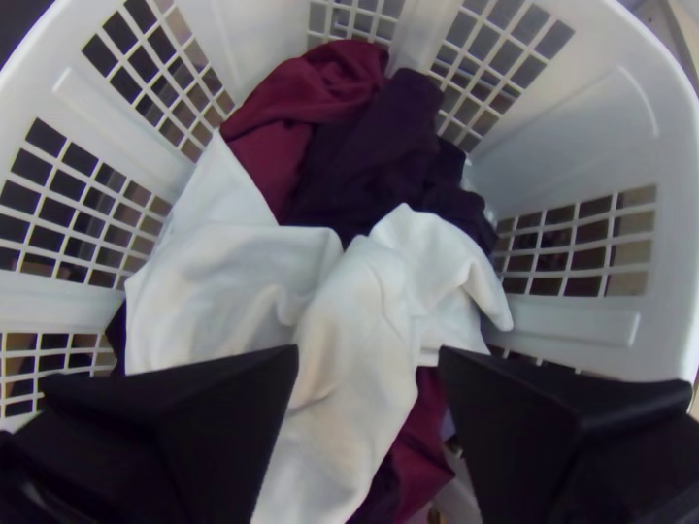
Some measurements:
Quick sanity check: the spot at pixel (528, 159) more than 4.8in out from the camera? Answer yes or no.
Yes.

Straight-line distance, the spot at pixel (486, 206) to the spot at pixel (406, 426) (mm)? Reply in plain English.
Taking depth into account, the spot at pixel (486, 206) and the spot at pixel (406, 426) are 246mm apart.

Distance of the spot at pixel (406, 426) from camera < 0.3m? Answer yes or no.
Yes.

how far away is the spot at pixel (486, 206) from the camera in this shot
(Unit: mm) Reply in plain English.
Along the camera's viewing axis, the spot at pixel (486, 206) is 334mm out.

